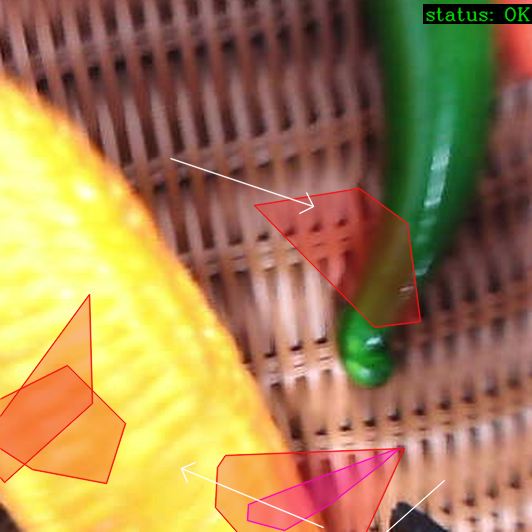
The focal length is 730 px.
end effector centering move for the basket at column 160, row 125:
left by 0.9 centimeters, then up by 6.2 centimeters
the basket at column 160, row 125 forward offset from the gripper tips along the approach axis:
5.0 centimeters
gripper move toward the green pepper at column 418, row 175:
right by 3.8 centimeters, then up by 5.4 centimeters, then forward by 3.1 centimeters
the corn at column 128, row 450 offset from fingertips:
left by 1.2 centimeters, then up by 1.9 centimeters, then back by 0.8 centimeters
